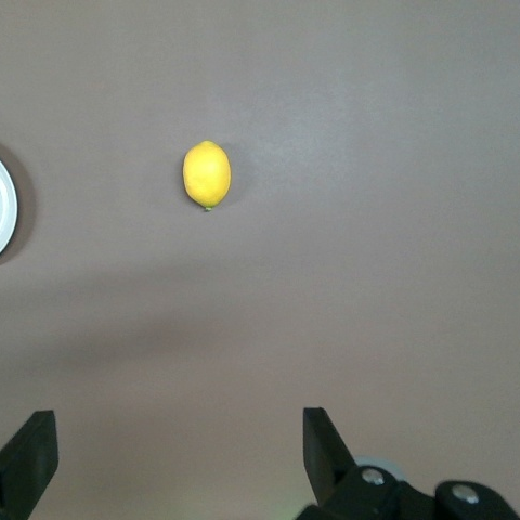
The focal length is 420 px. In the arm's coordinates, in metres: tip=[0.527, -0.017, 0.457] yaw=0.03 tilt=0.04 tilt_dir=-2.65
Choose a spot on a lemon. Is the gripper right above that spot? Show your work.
Lemon: at (207, 174)
Going straight down, the gripper lands at: (210, 259)
Gap right in the image ≈ 0.000 m
Gap up in the image ≈ 0.119 m
Image right, in the arm's axes = (cos(yaw), sin(yaw)) = (cos(0.03), sin(0.03)) = (1.000, 0.030)
Image up, in the arm's axes = (-sin(yaw), cos(yaw)) = (-0.030, 1.000)
Move = gap right · image right + gap up · image up = 0.000 · (1.000, 0.030) + 0.119 · (-0.030, 1.000) = (-0.004, 0.119) m
New position = tip + move = (0.527, -0.017) + (-0.004, 0.119) = (0.523, 0.102) m
Length of the move = √((-0.004)² + 0.119²) = 0.119 m
Lined up (within 0.02 m)? 0.119 ≥ 0.02, so no
